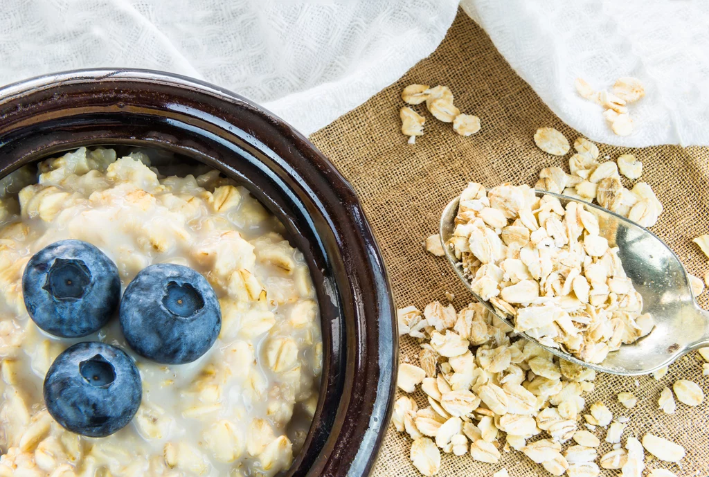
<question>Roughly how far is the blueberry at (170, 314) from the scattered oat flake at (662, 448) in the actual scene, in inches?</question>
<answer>4.6 in</answer>
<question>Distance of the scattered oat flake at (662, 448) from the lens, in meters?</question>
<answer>0.222 m</answer>
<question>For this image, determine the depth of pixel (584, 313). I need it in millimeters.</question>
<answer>216 mm</answer>
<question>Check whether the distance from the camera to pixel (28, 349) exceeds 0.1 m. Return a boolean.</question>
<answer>true</answer>
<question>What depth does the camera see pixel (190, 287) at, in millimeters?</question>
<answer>166 mm</answer>
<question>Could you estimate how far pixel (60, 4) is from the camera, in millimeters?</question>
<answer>224 mm</answer>
